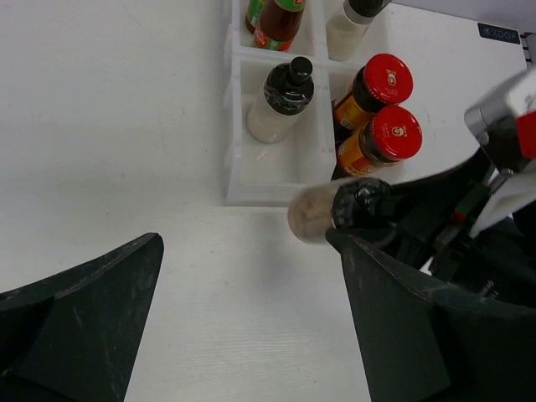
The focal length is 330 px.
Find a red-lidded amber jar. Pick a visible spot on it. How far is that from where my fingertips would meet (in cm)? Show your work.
Where the fingertips would meet: pixel (249, 241), depth ≈ 14.9 cm
Red-lidded amber jar: pixel (389, 138), depth ≈ 37.2 cm
Ahead = object depth − fingertip depth = 37.2 − 14.9 = 22.3 cm
Right of the fingertips ≈ 15.1 cm
Down from the fingertips ≈ -9.1 cm
Total distance = √(ahead² + right² + down²) = √(22.3² + 15.1² + (-9.1)²) = 28.4 cm
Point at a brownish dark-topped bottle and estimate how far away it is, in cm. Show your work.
Location: (278, 27)
Opposite edges: (260, 18), (298, 28)
Apparent size = √((298 − 260)² + (28 − 18)²) = 39 px
True size ≈ 4.9 cm
Depth = focal length × true size ÷ apparent size = 330 × 4.9 ÷ 39 = 41.5 cm
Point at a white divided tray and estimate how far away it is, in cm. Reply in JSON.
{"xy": [265, 173], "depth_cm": 47.1}
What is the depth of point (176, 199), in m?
0.433
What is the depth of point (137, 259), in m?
0.124
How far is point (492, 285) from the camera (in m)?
0.186
